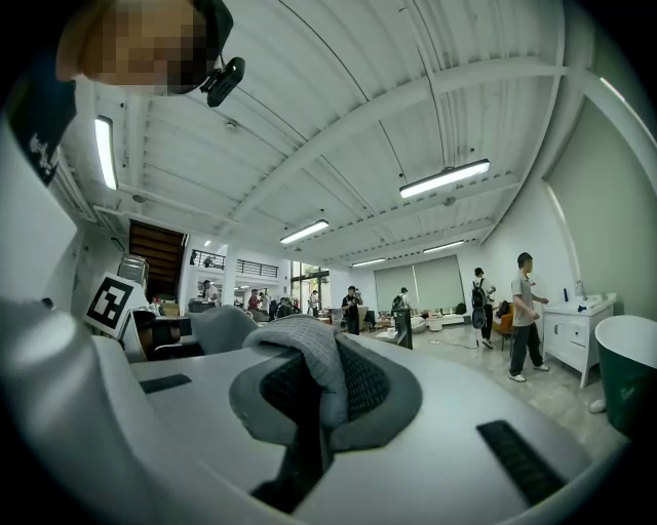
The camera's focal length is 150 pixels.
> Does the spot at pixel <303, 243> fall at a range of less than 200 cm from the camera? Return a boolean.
False
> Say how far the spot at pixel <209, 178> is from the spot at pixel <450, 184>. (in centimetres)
363 cm or so.
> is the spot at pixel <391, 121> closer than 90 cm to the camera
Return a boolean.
False
